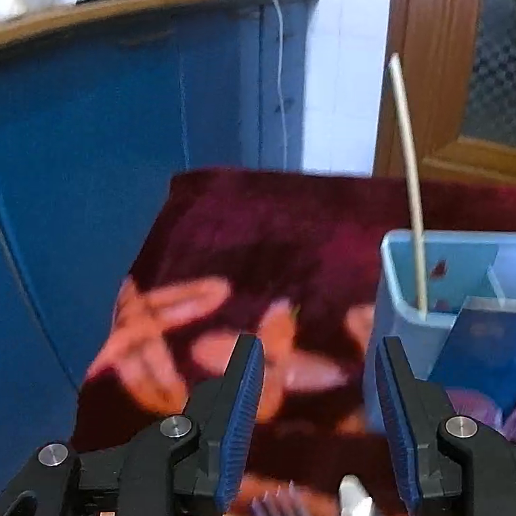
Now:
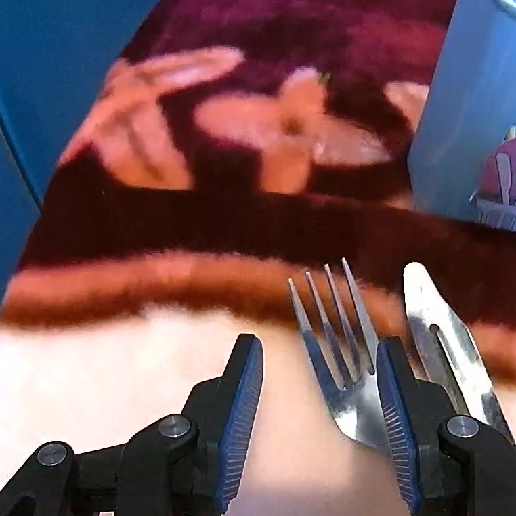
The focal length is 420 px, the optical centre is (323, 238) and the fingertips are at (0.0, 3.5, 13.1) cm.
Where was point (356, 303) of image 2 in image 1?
[305, 507]
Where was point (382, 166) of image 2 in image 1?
[340, 389]
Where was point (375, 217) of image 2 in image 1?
[326, 440]
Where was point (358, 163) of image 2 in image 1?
[321, 387]
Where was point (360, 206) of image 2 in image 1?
[316, 430]
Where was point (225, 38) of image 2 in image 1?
[216, 268]
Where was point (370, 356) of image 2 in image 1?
out of view
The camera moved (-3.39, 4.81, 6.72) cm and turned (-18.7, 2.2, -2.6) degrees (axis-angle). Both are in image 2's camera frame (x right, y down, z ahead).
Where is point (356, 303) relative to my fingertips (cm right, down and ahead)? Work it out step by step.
Same point in image 1: (305, 507)
Lens distortion: noticeable, but triangulation still works here
Without the rotation = (305, 507) rotated by (18.7, -2.2, 2.6) degrees = (284, 341)
Parallax in x = 284 - 356 = -72 px
Pixels from centre = 284 - 323 = -39 px
Depth = (focal length × move right - pixels from centre × move ahead) / parallax = (420 × (-3.39) - (-39) × 6.72) / (-72) = (-1423.8 - (-262.08)) / (-72) = -1161.72 / (-72) = 16.1 cm
Right of the camera = (x - centre x) × depth / focal length = (356 - 323) × 16.1 / 420 = 1.3 cm
Down from the camera = (y - centre y) × depth / focal length = (303 - 238) × 16.1 / 420 = 2.5 cm
Offset = (right, down, depth) - fingertips = (1.3, 2.5, 16.1) - (0.0, 3.5, 13.1) = (1.3, -1.0, 3.0) cm
If I closed now, would that point be between the fingertips? no
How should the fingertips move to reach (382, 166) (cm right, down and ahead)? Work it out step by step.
Same point in image 1: (340, 389)
Lens distortion: too large to triangulate
Depth by eye ≈ 22.1 cm
Right of the camera = (x - centre x) × depth / focal length = (382 - 323) × 22.1 / 420 = 3.1 cm
Down from the camera = (y - centre y) × depth / focal length = (166 - 238) × 22.1 / 420 = -3.8 cm
Offset = (right, down, depth) - fingertips = (3.1, -3.8, 22.1) - (0.0, 3.5, 13.1) = (3.1, -7.3, 9.0) cm
If I closed now, would that point be between the fingertips? no
